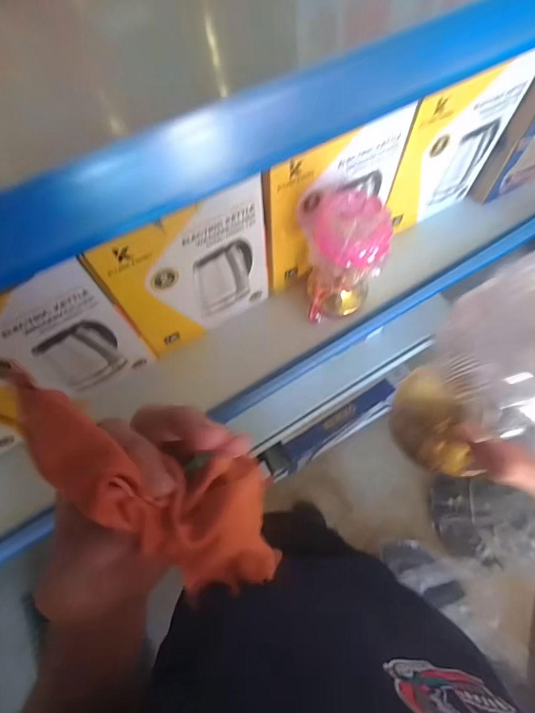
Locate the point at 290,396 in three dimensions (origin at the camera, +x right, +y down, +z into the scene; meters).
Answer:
(0.061, 0.103, 0.989)

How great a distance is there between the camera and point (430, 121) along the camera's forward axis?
0.454 metres

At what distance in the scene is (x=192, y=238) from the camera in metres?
0.410

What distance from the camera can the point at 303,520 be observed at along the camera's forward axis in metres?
0.492

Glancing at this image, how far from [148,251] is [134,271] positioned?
0.094 feet

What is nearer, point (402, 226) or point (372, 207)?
point (372, 207)

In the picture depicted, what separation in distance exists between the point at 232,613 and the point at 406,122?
59.7cm

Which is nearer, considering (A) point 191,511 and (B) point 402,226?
(A) point 191,511

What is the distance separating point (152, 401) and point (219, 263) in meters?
0.447

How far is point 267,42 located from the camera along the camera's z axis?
37.4 centimetres

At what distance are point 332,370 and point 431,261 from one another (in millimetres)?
347

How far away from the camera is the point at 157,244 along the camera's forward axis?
38.9 cm

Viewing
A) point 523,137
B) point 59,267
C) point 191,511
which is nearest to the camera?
point 191,511

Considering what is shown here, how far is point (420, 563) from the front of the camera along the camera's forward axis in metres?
1.288

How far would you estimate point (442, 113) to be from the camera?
0.452 m

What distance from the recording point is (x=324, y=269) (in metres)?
0.480

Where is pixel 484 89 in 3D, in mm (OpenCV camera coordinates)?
(258, -317, 450)

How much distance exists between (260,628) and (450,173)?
667mm

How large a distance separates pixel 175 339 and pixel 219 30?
356mm

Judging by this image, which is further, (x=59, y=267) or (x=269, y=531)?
(x=269, y=531)

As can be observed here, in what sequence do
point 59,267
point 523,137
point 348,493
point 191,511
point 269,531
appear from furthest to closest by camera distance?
point 348,493, point 523,137, point 269,531, point 59,267, point 191,511

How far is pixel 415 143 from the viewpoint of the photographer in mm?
475

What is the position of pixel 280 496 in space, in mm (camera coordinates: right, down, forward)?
(52, 547, 1482)
